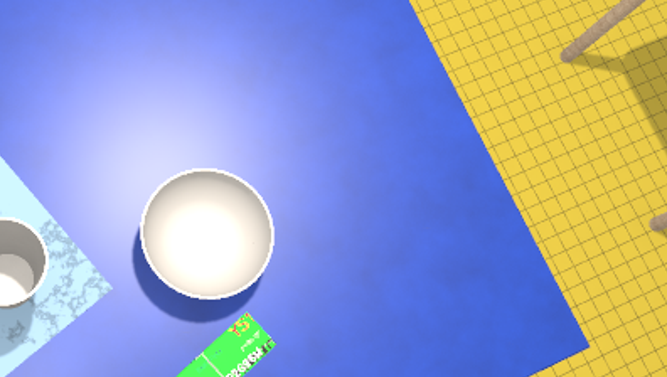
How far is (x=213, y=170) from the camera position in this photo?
1.060 m

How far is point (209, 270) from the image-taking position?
1.070m

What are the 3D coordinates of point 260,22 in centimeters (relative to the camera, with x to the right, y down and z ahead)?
(-8.7, -19.4, 117.6)

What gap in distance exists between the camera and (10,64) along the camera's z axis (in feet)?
3.545

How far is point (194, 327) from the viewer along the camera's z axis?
3.453 ft

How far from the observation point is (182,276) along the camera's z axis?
1054mm

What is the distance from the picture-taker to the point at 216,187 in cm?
107.9

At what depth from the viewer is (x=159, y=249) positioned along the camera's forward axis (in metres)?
1.052

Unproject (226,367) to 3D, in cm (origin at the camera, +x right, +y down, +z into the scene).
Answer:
(-9.4, 15.9, 87.2)

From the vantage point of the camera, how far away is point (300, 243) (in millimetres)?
1111

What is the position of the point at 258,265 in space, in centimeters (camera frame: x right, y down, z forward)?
(-8.0, 8.1, 105.7)

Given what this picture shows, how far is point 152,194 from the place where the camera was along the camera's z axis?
1035 mm
